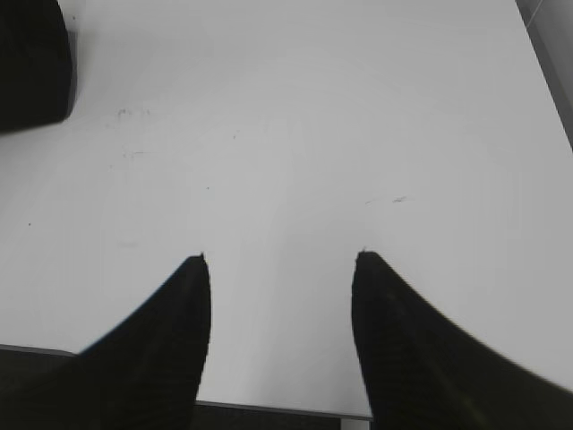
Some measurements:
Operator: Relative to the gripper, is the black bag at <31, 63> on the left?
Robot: yes
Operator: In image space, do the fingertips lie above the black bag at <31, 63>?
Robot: no
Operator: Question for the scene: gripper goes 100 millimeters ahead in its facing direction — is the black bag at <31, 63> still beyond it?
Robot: yes
